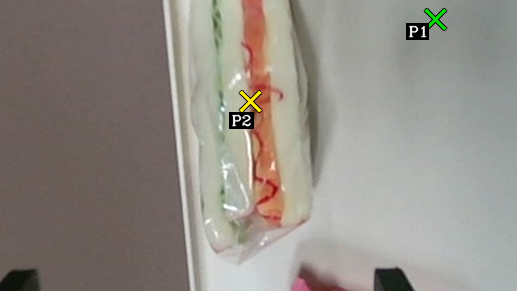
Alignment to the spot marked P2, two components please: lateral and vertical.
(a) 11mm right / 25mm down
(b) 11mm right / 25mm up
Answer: (b)
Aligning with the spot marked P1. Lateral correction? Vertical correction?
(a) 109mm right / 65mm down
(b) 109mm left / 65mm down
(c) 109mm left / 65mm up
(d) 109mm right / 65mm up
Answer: (d)
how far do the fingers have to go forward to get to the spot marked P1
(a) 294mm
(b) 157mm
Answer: (b)
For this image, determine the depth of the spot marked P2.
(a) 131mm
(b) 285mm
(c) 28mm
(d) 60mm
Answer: (b)
